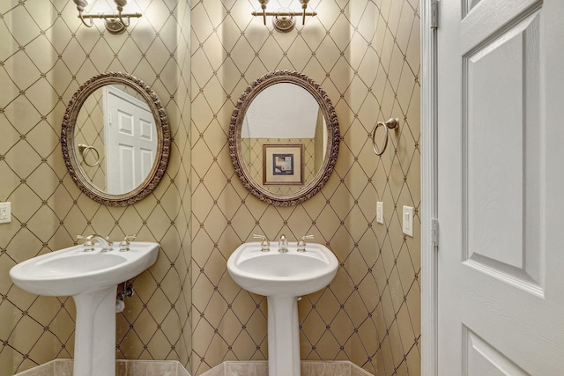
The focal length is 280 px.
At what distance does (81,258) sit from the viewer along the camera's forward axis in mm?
1651

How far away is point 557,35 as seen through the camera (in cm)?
56

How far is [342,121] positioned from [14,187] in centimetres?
200

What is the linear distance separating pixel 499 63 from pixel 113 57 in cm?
202

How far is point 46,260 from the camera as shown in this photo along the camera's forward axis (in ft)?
5.12

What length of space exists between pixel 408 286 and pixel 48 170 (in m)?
2.16

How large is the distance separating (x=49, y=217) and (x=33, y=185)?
0.72ft

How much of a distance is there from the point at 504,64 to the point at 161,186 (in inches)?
68.7

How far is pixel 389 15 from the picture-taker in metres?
1.40

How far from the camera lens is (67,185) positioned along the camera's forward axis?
5.93 feet

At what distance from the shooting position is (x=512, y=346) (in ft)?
2.18

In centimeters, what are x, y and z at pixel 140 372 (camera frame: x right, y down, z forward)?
(-90, 117, 179)

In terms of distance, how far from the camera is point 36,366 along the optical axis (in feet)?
5.68

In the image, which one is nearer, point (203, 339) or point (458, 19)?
point (458, 19)

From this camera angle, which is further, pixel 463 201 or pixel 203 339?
pixel 203 339

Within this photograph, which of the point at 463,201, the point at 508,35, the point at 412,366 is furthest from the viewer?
the point at 412,366

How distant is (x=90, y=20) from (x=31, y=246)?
1.46 metres

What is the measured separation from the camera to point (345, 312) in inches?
69.2

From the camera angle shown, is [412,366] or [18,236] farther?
[18,236]

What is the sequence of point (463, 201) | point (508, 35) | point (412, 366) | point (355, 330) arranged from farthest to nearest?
point (355, 330) > point (412, 366) > point (463, 201) > point (508, 35)

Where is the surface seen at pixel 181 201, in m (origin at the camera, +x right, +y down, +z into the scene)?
(-0.63, 0.08, 1.76)

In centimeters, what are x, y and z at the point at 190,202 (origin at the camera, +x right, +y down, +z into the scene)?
(-55, 8, 169)

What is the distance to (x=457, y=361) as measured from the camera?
875 mm
